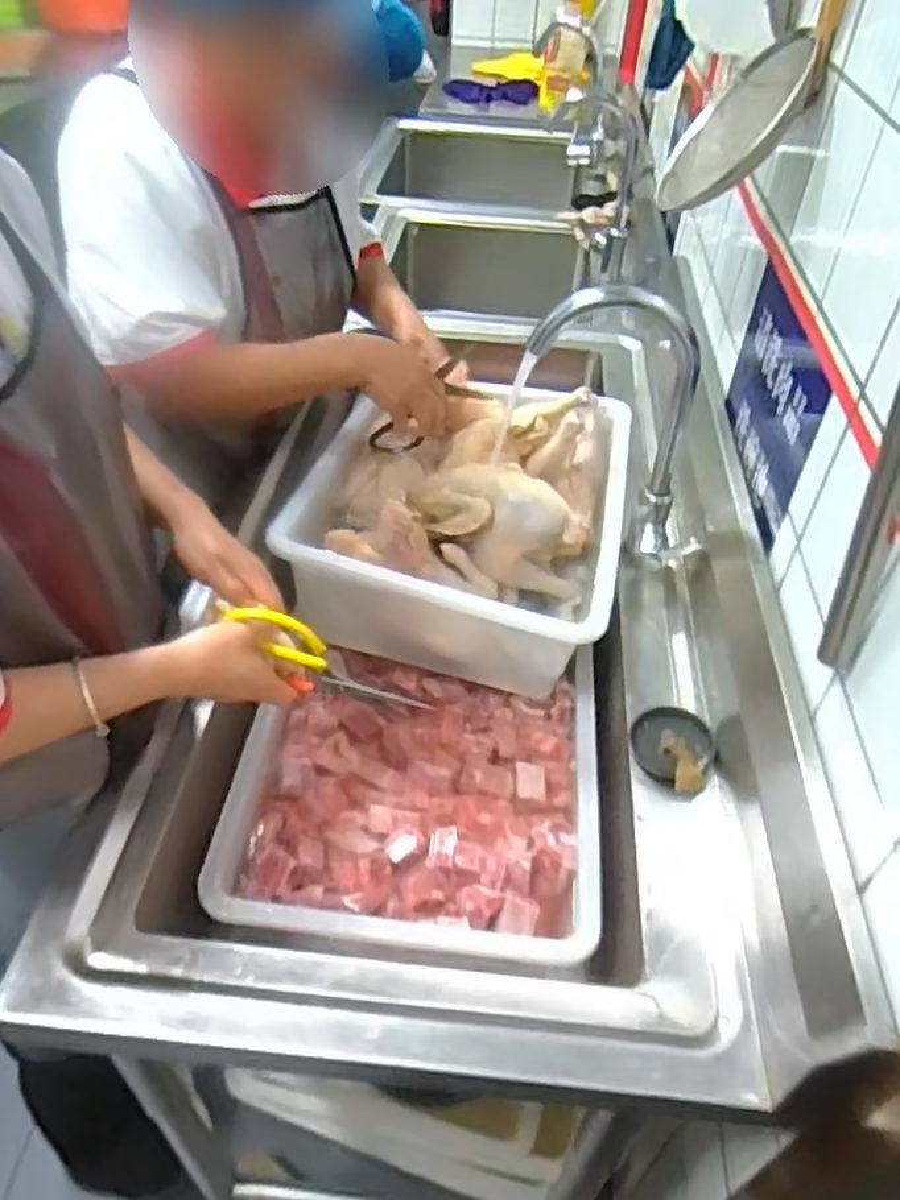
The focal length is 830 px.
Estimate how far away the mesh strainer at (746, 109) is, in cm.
80.6
